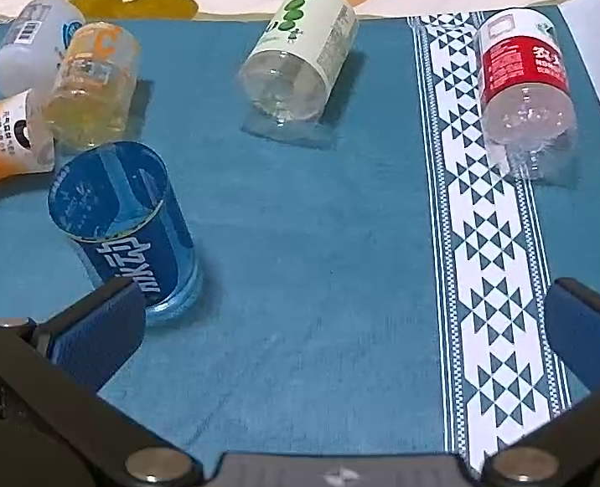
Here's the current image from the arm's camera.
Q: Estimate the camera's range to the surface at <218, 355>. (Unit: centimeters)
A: 33.8 cm.
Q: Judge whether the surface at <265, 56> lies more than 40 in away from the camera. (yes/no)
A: no
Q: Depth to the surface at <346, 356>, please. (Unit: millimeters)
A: I'd estimate 334 mm.
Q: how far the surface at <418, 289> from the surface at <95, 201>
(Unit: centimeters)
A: Estimated: 18.5 cm.
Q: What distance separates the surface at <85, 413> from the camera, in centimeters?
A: Roughly 7.2 cm from the viewpoint.
